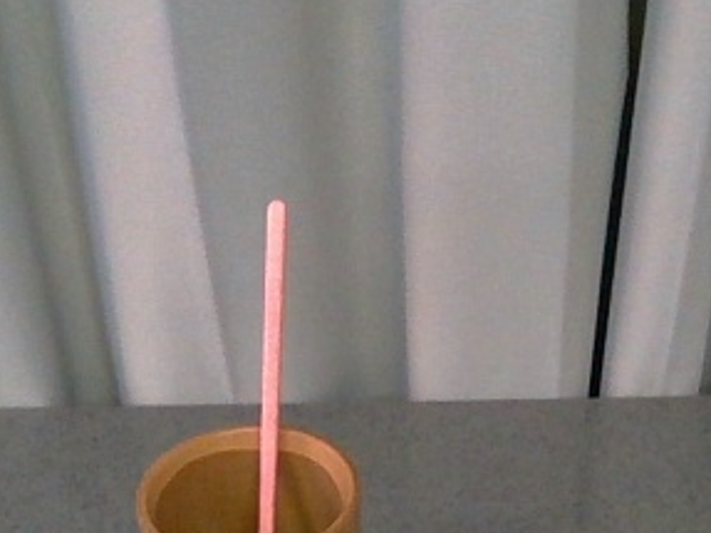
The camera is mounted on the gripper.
the spot at pixel <439, 330> distance from lens = 639 mm
depth of the spot at pixel <115, 177> = 596 mm
point-to-point distance the spot at pixel <439, 330>–the spot at pixel <204, 78> = 216 mm
measured depth of the spot at pixel <78, 194> = 636 mm
the spot at pixel <704, 407> distance to camera = 639 mm
depth order the spot at pixel <204, 78> vs the spot at pixel <305, 410> - farther = the spot at pixel <305, 410>
depth of the spot at pixel <80, 100> = 587 mm
